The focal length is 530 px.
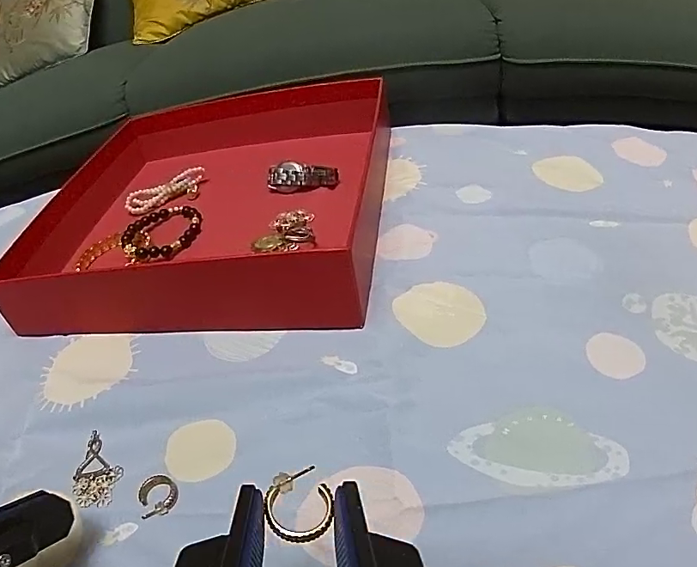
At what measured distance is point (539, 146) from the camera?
0.387 m

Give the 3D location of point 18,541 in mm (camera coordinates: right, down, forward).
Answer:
(-113, 86, 139)

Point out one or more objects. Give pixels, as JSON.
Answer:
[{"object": "larger gold hoop earring", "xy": [297, 510]}]

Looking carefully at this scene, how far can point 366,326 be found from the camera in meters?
0.264

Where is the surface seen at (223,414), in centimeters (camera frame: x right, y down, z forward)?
(-5.7, 6.0, 23.3)

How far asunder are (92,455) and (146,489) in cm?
4.1

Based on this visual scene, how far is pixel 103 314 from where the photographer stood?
28.3 cm

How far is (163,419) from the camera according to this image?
9.28 inches

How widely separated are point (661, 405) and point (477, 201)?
0.588 feet

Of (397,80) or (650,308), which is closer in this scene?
(650,308)

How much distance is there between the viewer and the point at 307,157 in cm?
42.2

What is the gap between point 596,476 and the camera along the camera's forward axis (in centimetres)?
18.1

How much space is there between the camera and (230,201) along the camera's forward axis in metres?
0.388

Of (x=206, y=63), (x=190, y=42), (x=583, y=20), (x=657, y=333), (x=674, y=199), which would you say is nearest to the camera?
(x=657, y=333)

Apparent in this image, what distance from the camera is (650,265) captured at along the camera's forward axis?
0.879 ft

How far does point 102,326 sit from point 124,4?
4.403ft

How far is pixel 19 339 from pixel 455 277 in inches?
11.14
